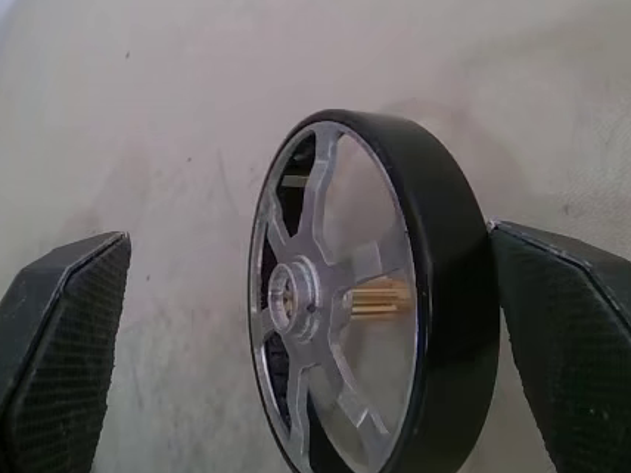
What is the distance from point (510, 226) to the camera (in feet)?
0.316

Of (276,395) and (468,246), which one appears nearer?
(468,246)

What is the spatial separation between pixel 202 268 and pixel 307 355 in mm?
102

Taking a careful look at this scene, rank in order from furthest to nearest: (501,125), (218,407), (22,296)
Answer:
(218,407), (501,125), (22,296)

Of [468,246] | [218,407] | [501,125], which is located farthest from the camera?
[218,407]

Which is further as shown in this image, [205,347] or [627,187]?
[205,347]

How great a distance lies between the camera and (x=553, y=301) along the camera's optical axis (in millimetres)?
83

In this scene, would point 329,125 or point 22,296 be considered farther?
point 329,125

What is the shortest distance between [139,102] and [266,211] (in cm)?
19.8

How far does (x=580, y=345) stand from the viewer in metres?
0.078

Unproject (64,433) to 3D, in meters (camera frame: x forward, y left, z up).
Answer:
(0.070, 0.031, -0.024)

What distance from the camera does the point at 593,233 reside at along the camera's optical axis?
0.117 m

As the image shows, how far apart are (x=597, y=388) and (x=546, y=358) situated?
0.037ft

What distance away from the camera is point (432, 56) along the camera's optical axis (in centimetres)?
16.0

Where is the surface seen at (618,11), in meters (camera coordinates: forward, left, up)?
(0.122, -0.062, 0.046)

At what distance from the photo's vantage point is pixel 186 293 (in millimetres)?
236

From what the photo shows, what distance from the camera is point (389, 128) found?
0.362 feet

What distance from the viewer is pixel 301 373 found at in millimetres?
144

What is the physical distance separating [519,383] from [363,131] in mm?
57

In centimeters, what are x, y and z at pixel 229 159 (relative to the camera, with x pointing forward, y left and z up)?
(23.4, 3.5, 3.1)

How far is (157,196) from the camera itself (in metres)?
0.276

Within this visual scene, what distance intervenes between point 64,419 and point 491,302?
6.6 cm

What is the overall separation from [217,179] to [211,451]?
0.103m
